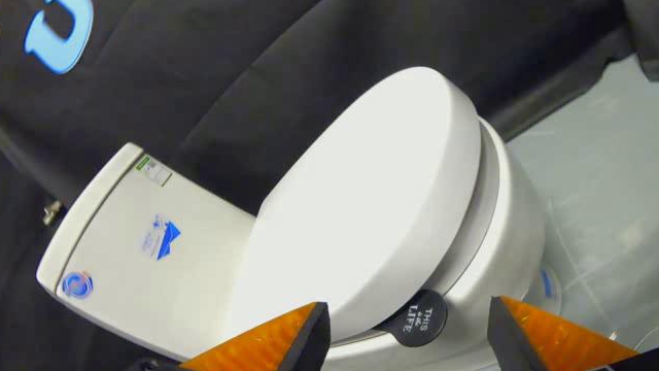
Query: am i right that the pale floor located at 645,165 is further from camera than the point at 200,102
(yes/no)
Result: no
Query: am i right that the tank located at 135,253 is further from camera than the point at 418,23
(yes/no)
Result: no
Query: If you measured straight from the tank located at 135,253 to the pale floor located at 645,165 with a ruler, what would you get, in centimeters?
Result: About 101.3 centimeters, straight-line.
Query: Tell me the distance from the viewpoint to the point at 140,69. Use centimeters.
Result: It's roughly 72.0 centimeters from the lens.
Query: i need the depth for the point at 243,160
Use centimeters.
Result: 92.3 centimeters.
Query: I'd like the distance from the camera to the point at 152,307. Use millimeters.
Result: 435 millimeters, roughly.
